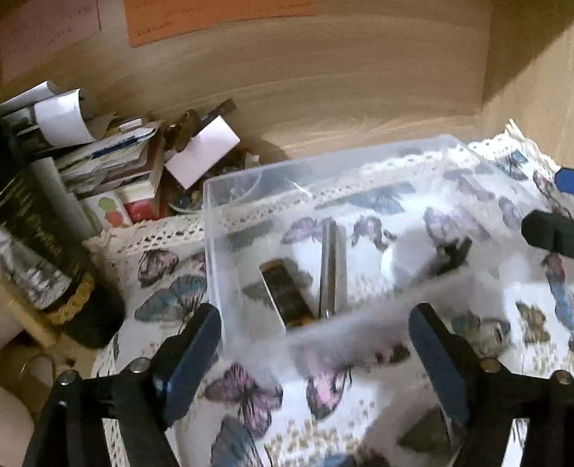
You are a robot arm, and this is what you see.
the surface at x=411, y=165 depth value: 33 centimeters
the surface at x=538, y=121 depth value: 28 centimeters
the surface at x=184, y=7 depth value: 21 centimeters
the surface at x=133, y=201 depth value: 22 centimeters
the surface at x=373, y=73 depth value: 32 centimeters
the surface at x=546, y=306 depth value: 17 centimeters
